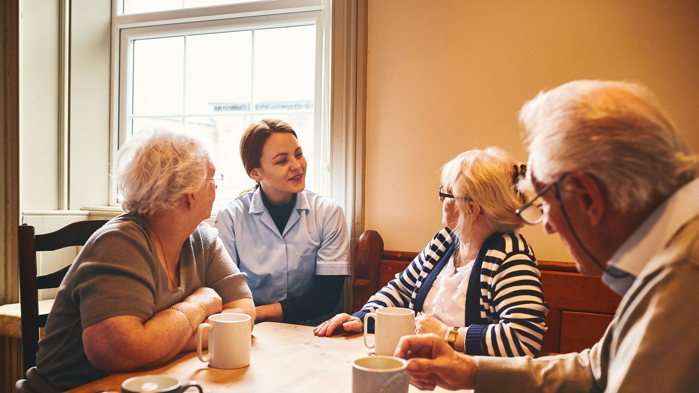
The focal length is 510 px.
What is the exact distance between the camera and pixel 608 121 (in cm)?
71

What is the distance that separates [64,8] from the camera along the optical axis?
2.89m

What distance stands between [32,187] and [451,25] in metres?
2.37

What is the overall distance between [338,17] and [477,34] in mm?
670

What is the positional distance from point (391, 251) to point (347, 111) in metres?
0.69

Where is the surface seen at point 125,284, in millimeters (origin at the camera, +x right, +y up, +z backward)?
(-507, -198, -1151)

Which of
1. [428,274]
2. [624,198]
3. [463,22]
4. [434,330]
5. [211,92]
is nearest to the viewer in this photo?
[624,198]

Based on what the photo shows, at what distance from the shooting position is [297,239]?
86.4 inches

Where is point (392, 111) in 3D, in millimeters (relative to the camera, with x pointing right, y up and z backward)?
(202, 400, -2385)

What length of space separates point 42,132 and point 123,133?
1.42 feet

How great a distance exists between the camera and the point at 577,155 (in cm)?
74

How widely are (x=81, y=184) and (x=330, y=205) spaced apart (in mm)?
1665

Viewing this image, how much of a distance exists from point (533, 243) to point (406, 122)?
0.78m

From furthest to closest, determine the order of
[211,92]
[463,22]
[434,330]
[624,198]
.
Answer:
[211,92] > [463,22] > [434,330] > [624,198]

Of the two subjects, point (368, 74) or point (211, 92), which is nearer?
point (368, 74)

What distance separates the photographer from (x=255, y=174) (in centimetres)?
229

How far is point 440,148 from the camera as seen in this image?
2311 mm

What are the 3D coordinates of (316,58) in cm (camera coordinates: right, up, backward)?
(-17, 72, -266)

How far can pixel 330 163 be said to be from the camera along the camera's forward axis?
251 centimetres

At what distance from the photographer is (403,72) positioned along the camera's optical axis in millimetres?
2363

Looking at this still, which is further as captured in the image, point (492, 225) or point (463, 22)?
point (463, 22)

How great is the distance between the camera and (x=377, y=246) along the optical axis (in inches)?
91.7

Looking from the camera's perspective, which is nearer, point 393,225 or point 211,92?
point 393,225
